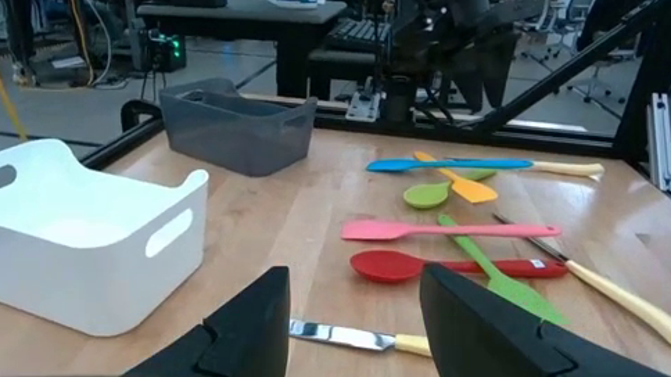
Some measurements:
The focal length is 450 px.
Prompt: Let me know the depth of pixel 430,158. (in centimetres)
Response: Roughly 64.7 centimetres from the viewpoint.

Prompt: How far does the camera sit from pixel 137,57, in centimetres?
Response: Close to 404.6 centimetres.

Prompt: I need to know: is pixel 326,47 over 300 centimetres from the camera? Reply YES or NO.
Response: NO

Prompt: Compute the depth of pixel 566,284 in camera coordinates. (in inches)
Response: 15.8 inches.

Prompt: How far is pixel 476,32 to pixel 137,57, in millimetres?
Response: They're about 4199 millimetres apart.

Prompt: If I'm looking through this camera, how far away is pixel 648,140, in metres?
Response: Estimated at 0.668 metres.

